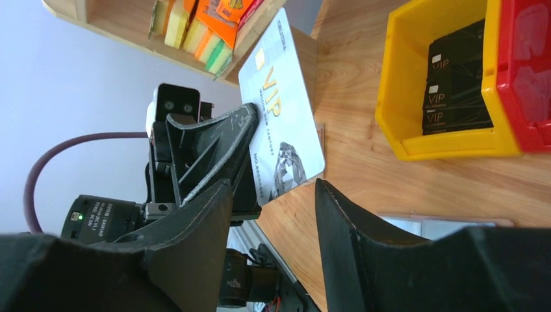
Figure out the depth difference between the spot at x=382, y=30 and the closer spot at x=416, y=168
Measure in mm. Roughly is fine.
Answer: approximately 123mm
Is the spot at x=543, y=142 further back in the scene than the spot at x=223, y=190?
Answer: yes
From this vantage point, how far off is the spot at x=451, y=28 in mm? Roughly is fine.
Answer: approximately 337mm
depth from camera for the spot at x=166, y=40
Measure in mm. Roughly is fine.
Answer: approximately 442mm
Depth reading at the spot at x=256, y=32 in mm? Roughly is fine.
Answer: approximately 386mm
The spot at x=416, y=168 and the spot at x=543, y=142: distance in mm? Roughly is fine.
Answer: approximately 135mm
What's the distance between the spot at x=166, y=40 and the spot at x=223, y=190 in mm? Roughly is fine.
Answer: approximately 401mm
